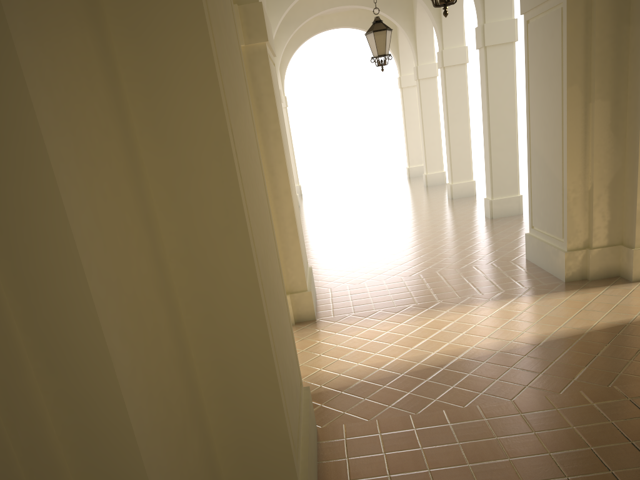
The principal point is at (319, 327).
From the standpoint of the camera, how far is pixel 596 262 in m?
7.42

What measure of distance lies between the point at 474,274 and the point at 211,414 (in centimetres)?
636

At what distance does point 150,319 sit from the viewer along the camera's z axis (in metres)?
2.52

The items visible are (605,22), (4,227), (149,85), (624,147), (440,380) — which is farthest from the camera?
(624,147)

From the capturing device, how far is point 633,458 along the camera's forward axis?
3853mm

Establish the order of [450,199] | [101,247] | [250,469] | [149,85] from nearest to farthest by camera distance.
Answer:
[101,247], [149,85], [250,469], [450,199]

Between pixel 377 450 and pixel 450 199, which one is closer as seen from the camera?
pixel 377 450

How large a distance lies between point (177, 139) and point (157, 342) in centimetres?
102

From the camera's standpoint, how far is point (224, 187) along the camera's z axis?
2798mm

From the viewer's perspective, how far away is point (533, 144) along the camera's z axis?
8118 mm

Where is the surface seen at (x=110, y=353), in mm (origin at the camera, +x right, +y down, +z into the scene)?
(-779, 97, 2034)

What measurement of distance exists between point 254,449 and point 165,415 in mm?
915

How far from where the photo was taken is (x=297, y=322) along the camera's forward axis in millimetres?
7747

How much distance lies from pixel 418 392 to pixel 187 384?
287 cm

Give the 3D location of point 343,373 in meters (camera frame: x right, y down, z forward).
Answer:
(0.25, 0.50, 5.92)

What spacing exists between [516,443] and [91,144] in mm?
3581

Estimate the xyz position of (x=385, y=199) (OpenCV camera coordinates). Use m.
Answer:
(2.19, -4.24, 18.17)

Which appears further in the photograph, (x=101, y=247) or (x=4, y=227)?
(x=101, y=247)

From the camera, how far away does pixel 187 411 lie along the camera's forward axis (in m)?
2.86

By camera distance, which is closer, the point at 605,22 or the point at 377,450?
the point at 377,450

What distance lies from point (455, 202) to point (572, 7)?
355 inches

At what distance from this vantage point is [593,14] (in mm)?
6497

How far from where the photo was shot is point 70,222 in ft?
6.14
